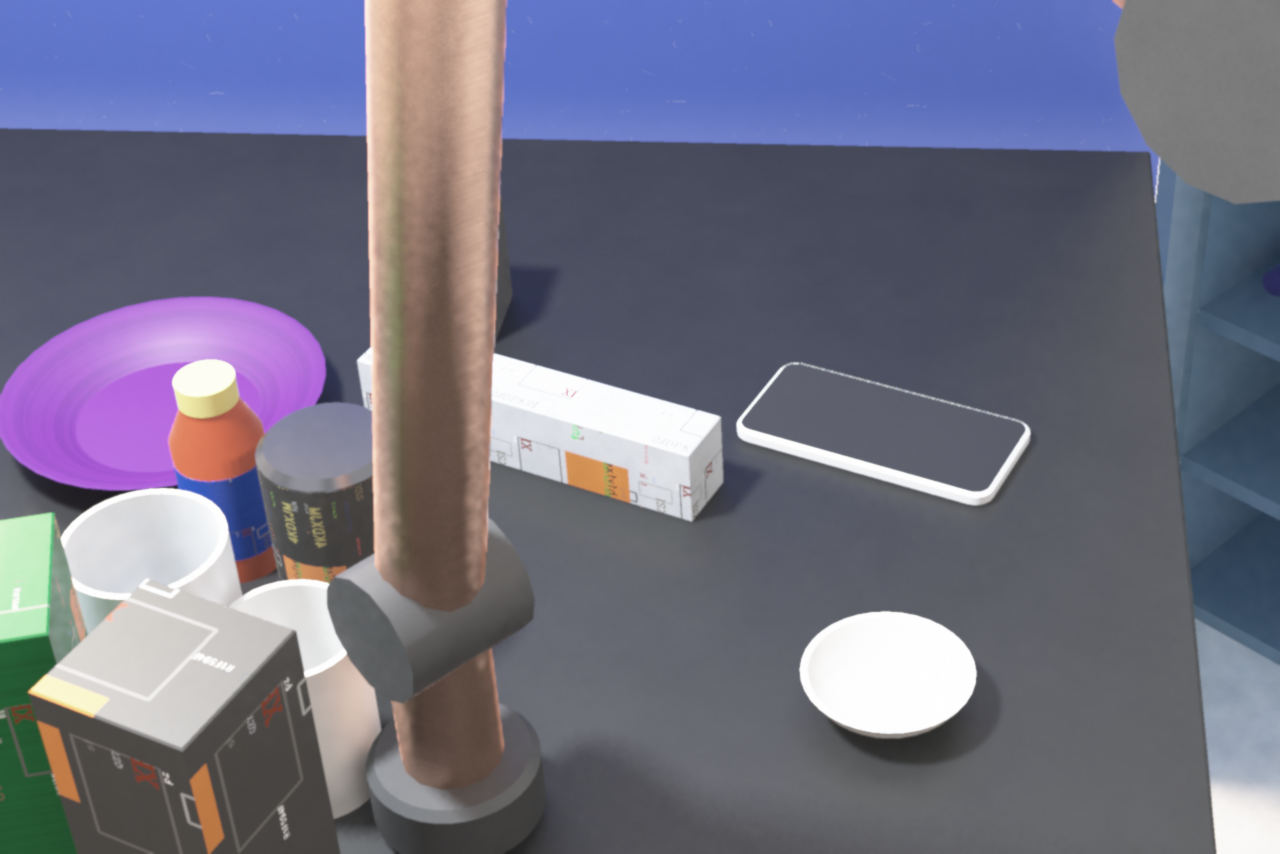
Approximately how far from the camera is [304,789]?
820mm

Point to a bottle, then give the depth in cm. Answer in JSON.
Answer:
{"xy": [222, 459], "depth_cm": 108.1}

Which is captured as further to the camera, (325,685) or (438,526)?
(325,685)

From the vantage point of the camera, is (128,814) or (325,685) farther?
(325,685)

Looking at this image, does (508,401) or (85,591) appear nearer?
(85,591)

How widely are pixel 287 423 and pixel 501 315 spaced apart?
29.0 cm

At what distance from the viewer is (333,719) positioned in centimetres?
96.2

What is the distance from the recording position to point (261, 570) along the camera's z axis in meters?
1.13

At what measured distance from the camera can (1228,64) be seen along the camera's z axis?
0.48 meters

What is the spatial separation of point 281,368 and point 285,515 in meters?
0.26

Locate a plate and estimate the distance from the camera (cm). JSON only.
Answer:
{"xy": [124, 391], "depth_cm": 126.1}

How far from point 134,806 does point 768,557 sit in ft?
1.40

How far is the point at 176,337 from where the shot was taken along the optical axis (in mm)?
1290

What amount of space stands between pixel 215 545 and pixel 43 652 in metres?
0.20

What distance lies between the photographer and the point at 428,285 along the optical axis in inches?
30.17

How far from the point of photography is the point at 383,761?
97.2 centimetres

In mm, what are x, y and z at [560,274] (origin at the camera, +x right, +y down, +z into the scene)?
(-48, -93, 1342)

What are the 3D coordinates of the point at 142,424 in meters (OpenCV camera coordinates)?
(-0.278, -0.001, 1.235)

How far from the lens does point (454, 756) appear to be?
3.100 feet
